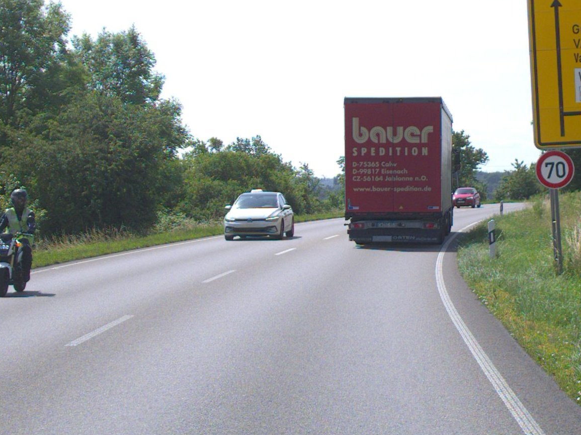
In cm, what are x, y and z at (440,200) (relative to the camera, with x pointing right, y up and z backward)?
(386, 43, -4409)

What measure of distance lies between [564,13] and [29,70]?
145 ft

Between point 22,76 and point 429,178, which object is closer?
point 429,178

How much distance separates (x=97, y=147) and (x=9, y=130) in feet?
30.7

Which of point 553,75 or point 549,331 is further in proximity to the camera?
point 553,75

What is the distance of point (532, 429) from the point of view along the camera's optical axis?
11046 millimetres

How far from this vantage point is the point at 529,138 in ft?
86.5

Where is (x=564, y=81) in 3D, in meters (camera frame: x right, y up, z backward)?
(4.20, 2.07, -26.31)

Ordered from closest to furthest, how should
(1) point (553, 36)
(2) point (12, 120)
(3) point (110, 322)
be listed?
(3) point (110, 322) < (1) point (553, 36) < (2) point (12, 120)

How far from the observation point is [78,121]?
6713cm

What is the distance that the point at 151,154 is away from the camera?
60.1 metres

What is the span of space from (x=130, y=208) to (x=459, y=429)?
49679 millimetres

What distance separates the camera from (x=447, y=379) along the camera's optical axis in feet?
45.7

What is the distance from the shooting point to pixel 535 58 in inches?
1037

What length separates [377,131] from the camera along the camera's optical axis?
145 ft

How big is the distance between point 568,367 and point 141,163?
45883mm

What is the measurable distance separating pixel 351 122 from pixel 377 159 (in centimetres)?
115

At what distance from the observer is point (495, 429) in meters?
11.1

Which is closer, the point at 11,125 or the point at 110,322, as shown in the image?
the point at 110,322

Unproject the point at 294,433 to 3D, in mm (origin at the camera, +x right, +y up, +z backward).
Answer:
(26, -1353, -10878)

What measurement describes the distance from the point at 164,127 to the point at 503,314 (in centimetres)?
3984

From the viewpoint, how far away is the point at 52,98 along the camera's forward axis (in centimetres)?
6874

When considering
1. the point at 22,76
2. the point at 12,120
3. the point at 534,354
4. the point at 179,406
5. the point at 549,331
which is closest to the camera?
the point at 179,406
